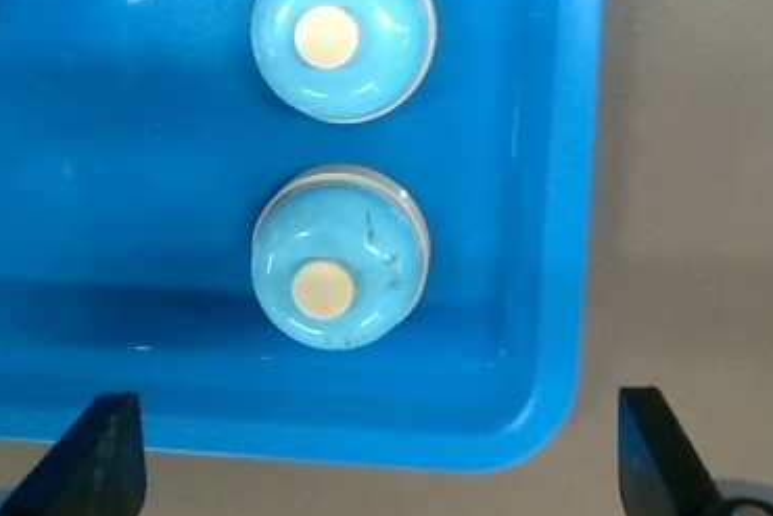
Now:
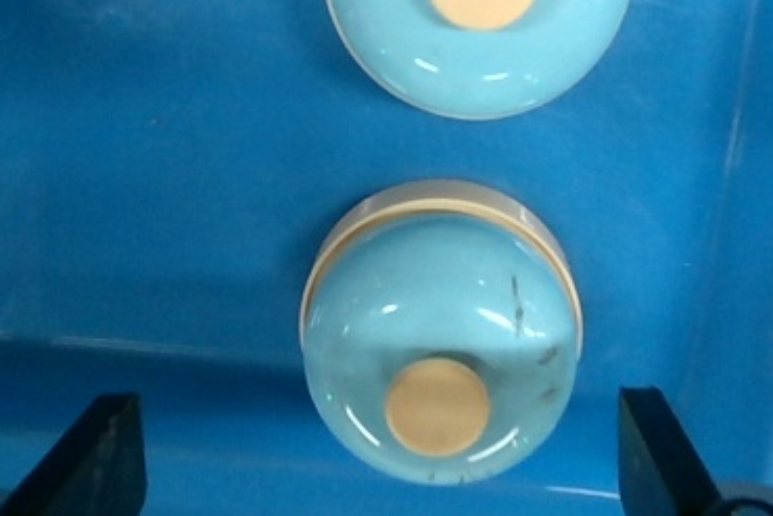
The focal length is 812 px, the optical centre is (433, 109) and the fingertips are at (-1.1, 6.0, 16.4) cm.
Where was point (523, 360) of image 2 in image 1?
[374, 261]
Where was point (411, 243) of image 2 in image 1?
[310, 199]
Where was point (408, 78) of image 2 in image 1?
[306, 101]
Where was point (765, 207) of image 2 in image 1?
[530, 169]
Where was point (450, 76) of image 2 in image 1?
[329, 97]
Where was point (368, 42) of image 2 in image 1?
[279, 82]
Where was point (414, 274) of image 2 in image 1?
[310, 215]
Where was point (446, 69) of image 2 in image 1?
[325, 94]
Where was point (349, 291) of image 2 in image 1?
[273, 227]
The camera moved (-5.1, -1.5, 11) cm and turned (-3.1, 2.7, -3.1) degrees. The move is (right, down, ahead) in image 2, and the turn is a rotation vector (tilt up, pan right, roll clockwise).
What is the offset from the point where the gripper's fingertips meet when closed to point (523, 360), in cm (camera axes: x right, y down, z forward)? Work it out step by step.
Match in image 1: (374, 261)
Lens distortion: small
Without the rotation = (374, 261) rotated by (3.1, -2.7, 3.1) degrees = (329, 212)
Shift in x = 329 - 523 = -194 px
Pixels from centre = 329 - 433 = -104 px
Depth = (focal length * move right - pixels from centre * move ahead) / shift = (812 * (-5.1) - (-104) * 11) / (-194) = (-4141.2 - (-1144)) / (-194) = -2997.2 / (-194) = 15.4 cm
Right of the camera = (x - centre x) * depth / focal length = (523 - 433) * 15.4 / 812 = 1.7 cm
Down from the camera = (y - centre y) * depth / focal length = (360 - 109) * 15.4 / 812 = 4.8 cm
Offset = (right, down, depth) - fingertips = (1.7, 4.8, 15.4) - (-1.1, 6.0, 16.4) = (2.8, -1.2, -1.0) cm
Between the fingers? maybe
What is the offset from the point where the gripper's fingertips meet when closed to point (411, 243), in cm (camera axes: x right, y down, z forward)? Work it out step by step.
Match in image 1: (310, 199)
Lens distortion: small
Without the rotation = (310, 199) rotated by (3.1, -2.7, 3.1) degrees = (268, 147)
Shift in x = 268 - 411 = -143 px
Pixels from centre = 268 - 433 = -165 px
Depth = (focal length * move right - pixels from centre * move ahead) / shift = (812 * (-5.1) - (-165) * 11) / (-143) = (-4141.2 - (-1815)) / (-143) = -2326.2 / (-143) = 16.3 cm
Right of the camera = (x - centre x) * depth / focal length = (411 - 433) * 16.3 / 812 = -0.4 cm
Down from the camera = (y - centre y) * depth / focal length = (243 - 109) * 16.3 / 812 = 2.7 cm
Offset = (right, down, depth) - fingertips = (-0.4, 2.7, 16.3) - (-1.1, 6.0, 16.4) = (0.7, -3.3, -0.1) cm
Between the fingers? no
